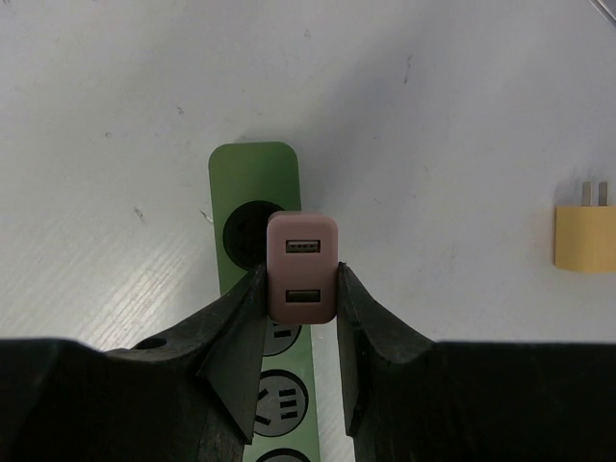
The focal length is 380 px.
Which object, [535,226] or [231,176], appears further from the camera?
[535,226]

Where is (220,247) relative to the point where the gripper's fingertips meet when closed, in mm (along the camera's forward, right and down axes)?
(43, -43, -9)

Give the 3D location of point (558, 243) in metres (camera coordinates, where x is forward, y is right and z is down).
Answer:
(0.252, 0.163, 0.009)

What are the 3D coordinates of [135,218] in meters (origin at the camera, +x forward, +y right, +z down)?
(0.210, -0.101, -0.006)

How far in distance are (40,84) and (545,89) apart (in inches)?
11.92

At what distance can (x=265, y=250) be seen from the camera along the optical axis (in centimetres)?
19.3

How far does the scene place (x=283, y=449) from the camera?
0.203m

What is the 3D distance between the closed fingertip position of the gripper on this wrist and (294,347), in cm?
6.9

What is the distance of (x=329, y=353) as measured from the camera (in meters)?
0.234

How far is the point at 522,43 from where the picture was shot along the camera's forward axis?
9.60 inches

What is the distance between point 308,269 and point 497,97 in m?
0.187

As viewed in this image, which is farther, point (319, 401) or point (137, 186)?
point (319, 401)

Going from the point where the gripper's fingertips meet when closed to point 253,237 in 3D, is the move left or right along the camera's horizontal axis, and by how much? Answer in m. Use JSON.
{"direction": "left", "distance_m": 0.026}

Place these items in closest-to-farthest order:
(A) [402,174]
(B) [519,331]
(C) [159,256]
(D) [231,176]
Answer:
(D) [231,176] < (C) [159,256] < (A) [402,174] < (B) [519,331]

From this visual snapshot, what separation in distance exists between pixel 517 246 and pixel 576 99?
0.108 m

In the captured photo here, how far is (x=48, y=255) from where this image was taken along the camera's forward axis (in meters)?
0.204

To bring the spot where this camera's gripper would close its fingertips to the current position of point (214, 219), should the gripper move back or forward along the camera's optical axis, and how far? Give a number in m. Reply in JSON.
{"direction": "forward", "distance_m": 0.041}

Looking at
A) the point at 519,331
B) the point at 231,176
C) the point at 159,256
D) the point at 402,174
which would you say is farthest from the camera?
the point at 519,331

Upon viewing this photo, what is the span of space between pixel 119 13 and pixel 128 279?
0.145m

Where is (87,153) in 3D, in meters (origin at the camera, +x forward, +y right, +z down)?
(0.204, -0.124, -0.041)

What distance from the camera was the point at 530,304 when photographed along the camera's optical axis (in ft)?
0.842

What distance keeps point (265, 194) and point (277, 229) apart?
0.057m

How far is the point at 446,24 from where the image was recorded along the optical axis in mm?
234

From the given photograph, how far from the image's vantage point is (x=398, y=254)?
0.781 ft

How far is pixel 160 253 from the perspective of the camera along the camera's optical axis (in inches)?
8.41

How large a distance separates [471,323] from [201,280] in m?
0.175

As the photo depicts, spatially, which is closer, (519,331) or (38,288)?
(38,288)
